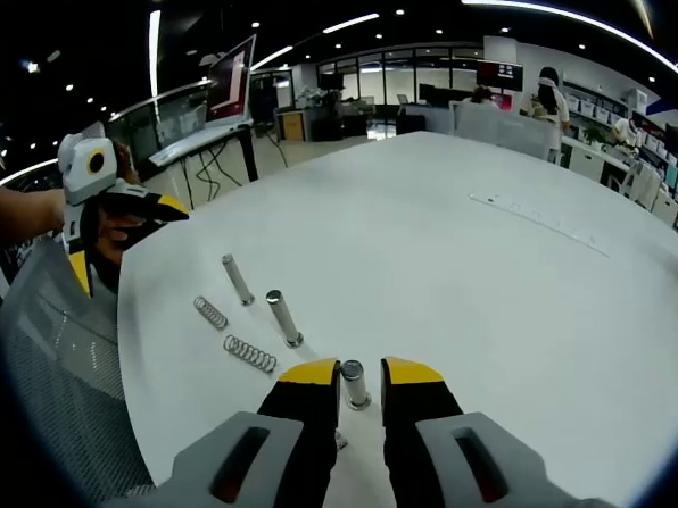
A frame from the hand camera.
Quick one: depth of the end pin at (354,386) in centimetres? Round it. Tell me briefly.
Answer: Somewhere near 12 cm.
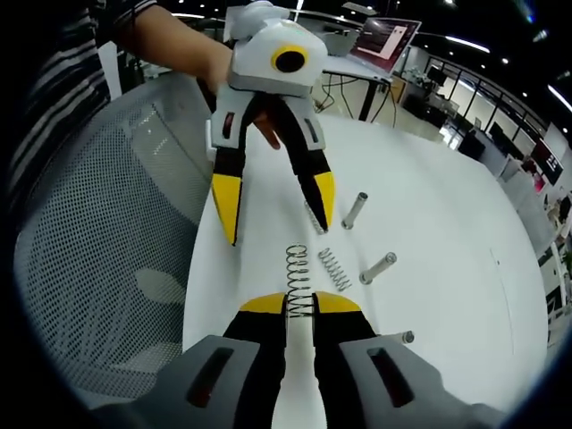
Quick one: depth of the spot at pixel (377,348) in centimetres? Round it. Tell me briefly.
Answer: Somewhere near 5 cm.
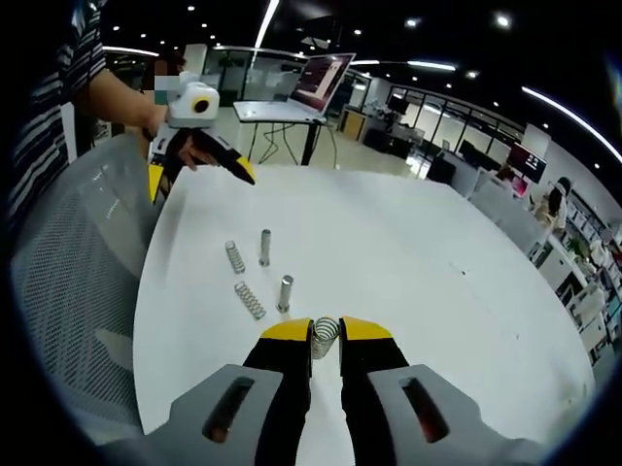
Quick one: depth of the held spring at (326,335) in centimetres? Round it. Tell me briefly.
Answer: Somewhere near 11 cm.
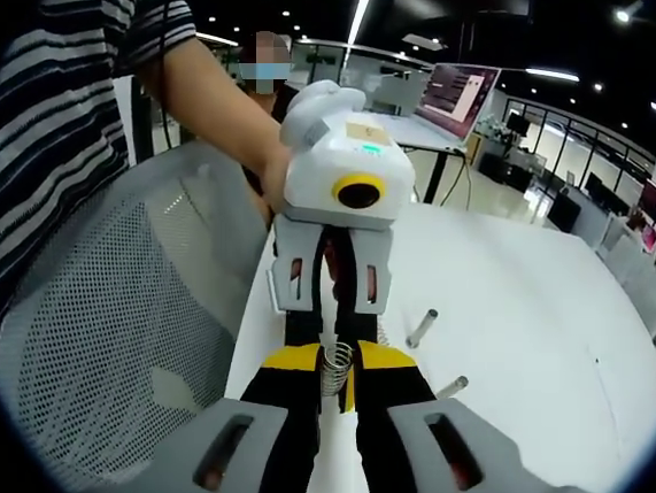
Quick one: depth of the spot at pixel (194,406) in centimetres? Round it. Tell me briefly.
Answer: Somewhere near 18 cm.
